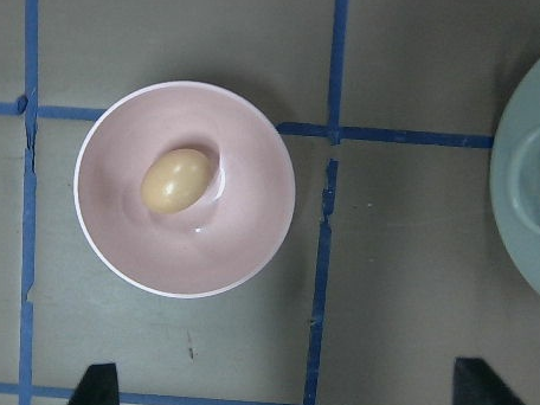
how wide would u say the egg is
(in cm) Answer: roughly 5.6 centimetres
